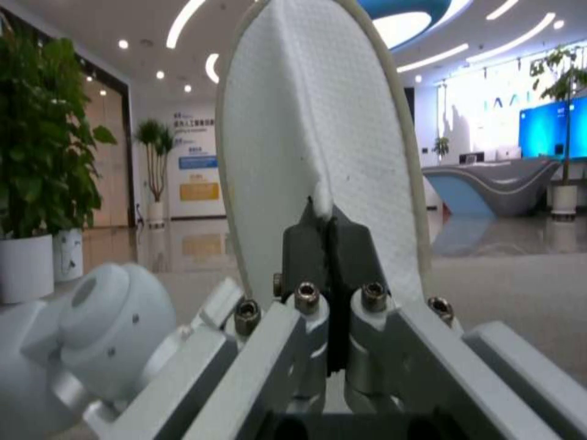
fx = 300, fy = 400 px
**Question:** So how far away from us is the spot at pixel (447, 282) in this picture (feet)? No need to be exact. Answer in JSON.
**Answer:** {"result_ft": 8}

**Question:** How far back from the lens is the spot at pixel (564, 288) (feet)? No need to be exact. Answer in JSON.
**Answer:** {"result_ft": 7}

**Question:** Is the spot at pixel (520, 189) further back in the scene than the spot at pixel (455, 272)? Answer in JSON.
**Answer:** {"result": true}

